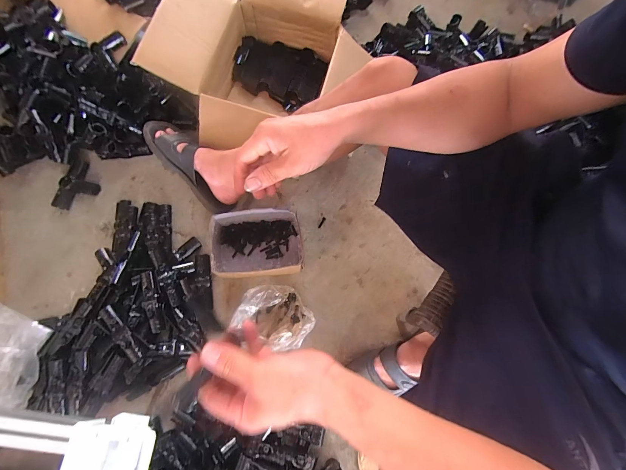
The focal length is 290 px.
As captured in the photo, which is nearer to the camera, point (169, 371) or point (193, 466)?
point (193, 466)

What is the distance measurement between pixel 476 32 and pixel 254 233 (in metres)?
0.86

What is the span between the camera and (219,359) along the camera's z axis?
0.938 feet

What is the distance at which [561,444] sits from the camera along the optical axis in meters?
0.31

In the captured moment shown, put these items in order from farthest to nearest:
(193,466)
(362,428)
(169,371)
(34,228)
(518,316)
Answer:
(34,228) → (169,371) → (193,466) → (518,316) → (362,428)

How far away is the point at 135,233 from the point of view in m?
0.69

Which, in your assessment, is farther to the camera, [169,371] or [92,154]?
[92,154]

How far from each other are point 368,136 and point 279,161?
114 millimetres

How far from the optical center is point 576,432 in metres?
0.31

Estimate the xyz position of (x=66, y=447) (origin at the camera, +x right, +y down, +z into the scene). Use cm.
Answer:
(-41.5, 35.7, 48.8)

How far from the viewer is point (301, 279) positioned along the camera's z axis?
710mm

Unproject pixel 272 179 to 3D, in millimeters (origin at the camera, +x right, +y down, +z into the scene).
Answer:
(-49, -67, 351)

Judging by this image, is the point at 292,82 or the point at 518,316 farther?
the point at 292,82

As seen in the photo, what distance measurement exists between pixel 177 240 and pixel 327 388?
1.961ft

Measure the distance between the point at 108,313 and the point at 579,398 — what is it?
30.92 inches

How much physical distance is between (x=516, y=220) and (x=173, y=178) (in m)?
0.77

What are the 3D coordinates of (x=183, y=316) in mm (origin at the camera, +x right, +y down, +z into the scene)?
(-291, 184, 651)

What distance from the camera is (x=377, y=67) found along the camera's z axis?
425 mm

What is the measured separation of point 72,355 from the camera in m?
0.64

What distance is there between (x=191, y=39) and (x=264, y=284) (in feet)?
2.06

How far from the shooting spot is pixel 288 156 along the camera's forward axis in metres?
0.33

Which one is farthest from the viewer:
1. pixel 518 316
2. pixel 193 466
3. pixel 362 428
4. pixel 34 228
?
pixel 34 228

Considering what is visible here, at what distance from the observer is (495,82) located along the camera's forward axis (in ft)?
1.13
